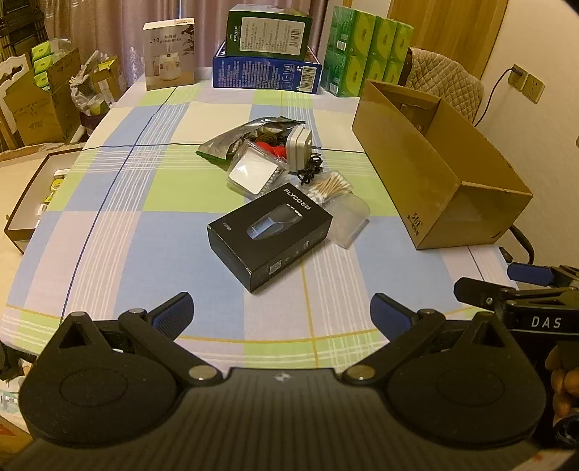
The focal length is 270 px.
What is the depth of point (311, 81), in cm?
64.3
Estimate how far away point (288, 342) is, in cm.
26.6
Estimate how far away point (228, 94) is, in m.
0.614
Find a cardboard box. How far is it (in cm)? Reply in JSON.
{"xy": [453, 190], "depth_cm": 28.2}
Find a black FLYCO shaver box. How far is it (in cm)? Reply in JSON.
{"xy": [260, 237], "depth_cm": 29.1}
